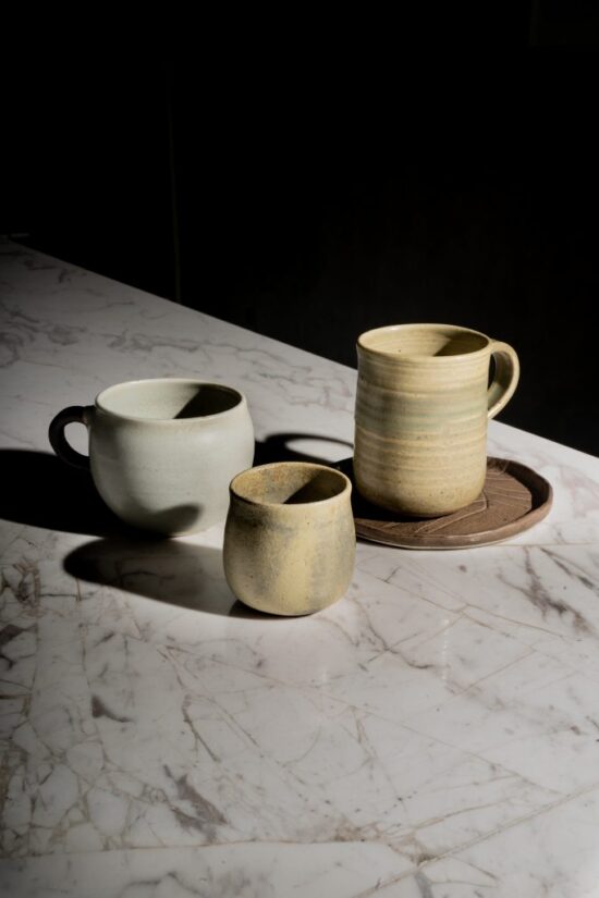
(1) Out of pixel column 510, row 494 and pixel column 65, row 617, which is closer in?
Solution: pixel column 65, row 617
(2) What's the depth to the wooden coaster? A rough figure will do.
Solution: about 972 millimeters
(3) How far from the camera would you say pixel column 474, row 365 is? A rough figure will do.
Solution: about 947 millimeters
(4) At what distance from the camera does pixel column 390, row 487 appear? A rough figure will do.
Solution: about 967 millimeters
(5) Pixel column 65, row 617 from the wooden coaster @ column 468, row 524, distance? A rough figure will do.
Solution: about 267 millimeters
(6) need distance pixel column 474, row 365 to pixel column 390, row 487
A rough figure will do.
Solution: about 95 millimeters
